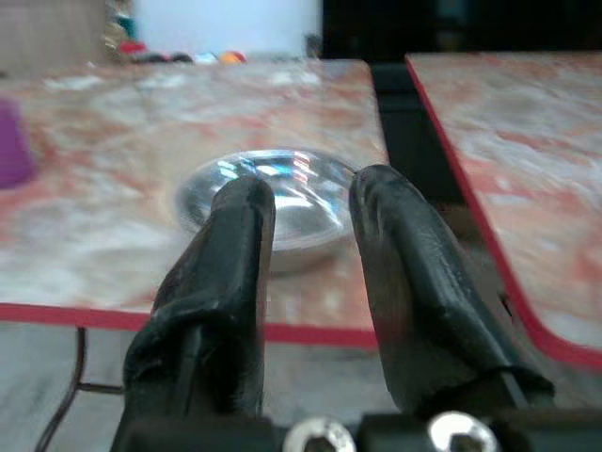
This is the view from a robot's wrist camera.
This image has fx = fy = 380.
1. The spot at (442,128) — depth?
20.0 inches
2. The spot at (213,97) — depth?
27.0 inches
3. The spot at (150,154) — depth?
18.4 inches
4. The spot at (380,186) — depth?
3.4 inches
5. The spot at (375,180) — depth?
3.5 inches
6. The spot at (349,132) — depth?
20.3 inches
